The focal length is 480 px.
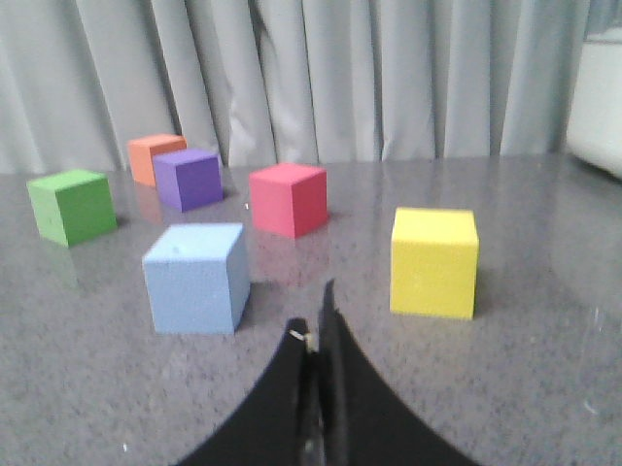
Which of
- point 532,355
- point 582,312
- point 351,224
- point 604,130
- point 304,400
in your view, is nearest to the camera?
point 304,400

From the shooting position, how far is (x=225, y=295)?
341mm

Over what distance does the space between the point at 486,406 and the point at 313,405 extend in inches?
8.58

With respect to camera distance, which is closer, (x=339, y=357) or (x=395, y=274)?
(x=339, y=357)

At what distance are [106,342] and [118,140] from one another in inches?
20.12

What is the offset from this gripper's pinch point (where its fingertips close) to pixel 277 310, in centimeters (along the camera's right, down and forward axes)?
(-2.7, 3.8, 26.2)

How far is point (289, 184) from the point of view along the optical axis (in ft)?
1.589

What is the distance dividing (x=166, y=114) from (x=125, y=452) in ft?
1.985

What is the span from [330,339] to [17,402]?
282mm

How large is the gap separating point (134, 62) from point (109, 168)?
0.184 metres

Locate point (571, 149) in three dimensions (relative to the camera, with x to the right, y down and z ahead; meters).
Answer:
(0.372, -0.103, 0.681)

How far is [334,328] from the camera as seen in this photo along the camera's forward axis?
4.09 inches

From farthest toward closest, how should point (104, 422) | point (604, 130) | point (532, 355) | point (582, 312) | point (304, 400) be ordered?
point (604, 130), point (582, 312), point (532, 355), point (104, 422), point (304, 400)

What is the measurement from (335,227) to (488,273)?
17.4 centimetres

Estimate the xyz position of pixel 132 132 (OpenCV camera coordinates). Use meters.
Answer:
(-0.283, -0.144, 0.776)

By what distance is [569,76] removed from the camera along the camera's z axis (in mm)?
721

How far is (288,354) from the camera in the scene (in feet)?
0.306

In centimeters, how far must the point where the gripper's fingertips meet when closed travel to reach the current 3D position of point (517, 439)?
18.8

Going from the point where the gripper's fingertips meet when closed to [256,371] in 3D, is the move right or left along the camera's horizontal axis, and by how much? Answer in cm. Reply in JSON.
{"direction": "left", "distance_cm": 3.7}

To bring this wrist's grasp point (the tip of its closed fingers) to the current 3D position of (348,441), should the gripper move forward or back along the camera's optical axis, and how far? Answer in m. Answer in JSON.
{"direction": "back", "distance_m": 0.050}

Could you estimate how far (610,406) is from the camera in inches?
10.49

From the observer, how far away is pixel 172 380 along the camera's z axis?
0.308 metres

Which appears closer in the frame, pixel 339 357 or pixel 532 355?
pixel 339 357

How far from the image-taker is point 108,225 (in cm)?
55.0

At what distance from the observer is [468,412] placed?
268mm

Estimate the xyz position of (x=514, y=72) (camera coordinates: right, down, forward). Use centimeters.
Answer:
(30.8, -22.3, 71.9)

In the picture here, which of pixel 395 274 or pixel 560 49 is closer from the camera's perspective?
pixel 395 274
